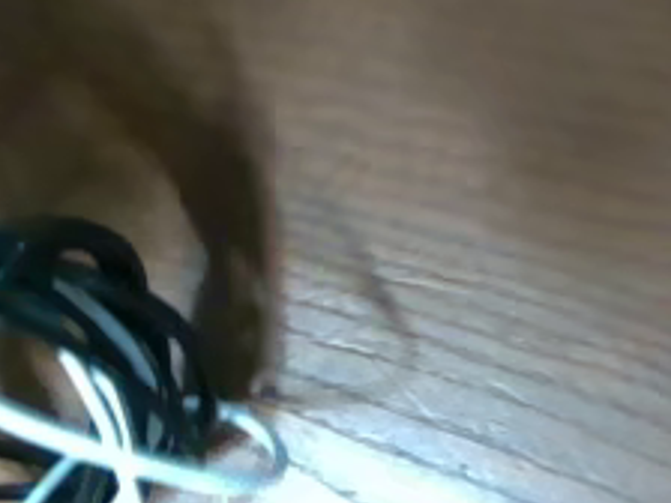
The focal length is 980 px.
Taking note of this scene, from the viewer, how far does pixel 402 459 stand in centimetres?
19.7

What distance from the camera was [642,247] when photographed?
18.1 cm

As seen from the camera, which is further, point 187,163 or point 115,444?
point 187,163

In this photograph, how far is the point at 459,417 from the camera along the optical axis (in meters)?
0.193

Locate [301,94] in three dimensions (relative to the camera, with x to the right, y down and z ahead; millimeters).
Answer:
(-7, -32, 201)

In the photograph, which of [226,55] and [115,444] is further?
[226,55]

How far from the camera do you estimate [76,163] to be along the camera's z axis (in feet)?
0.716

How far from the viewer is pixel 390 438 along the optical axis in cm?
19.8

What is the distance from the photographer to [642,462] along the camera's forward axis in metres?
0.182

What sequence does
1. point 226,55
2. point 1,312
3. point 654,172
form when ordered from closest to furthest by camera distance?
point 1,312 → point 654,172 → point 226,55

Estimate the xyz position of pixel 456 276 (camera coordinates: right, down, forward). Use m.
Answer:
(0.023, 0.005, 0.192)

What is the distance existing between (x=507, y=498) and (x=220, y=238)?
0.079m

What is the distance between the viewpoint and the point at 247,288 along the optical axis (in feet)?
0.676

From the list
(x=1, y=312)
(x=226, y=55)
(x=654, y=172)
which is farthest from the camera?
(x=226, y=55)

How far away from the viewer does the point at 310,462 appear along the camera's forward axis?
0.666 ft

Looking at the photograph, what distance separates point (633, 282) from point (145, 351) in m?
0.090

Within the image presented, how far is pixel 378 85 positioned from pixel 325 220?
29mm

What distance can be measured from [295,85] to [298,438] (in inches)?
2.89

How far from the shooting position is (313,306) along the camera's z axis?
0.202m

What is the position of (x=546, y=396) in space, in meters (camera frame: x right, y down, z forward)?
(0.040, 0.028, 0.188)

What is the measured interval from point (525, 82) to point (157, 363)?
8.6cm
